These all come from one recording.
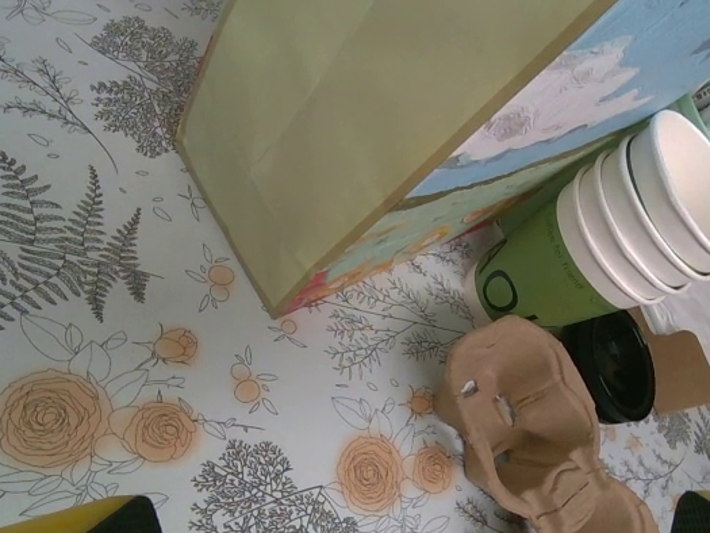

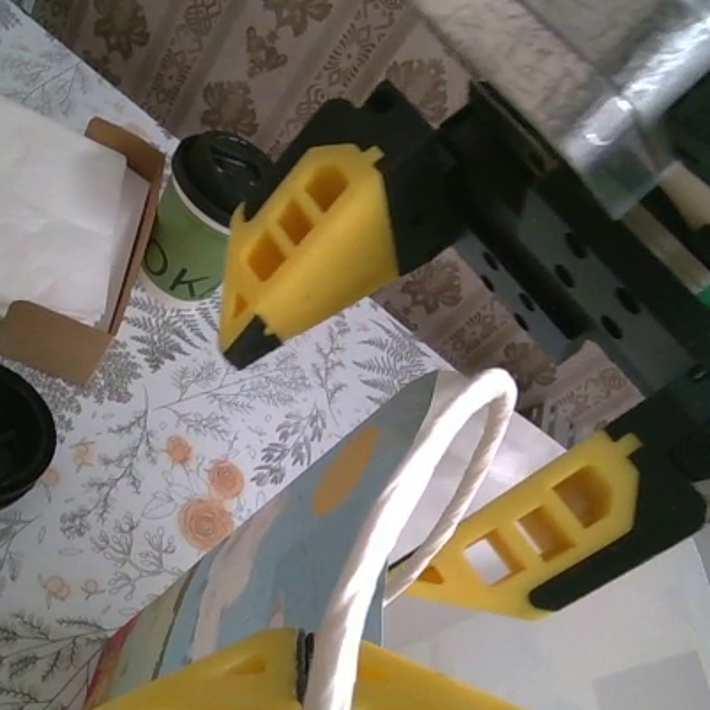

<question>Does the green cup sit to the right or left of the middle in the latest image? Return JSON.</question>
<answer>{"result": "left"}</answer>
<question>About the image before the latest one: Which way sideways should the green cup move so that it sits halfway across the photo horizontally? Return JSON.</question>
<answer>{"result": "left"}</answer>
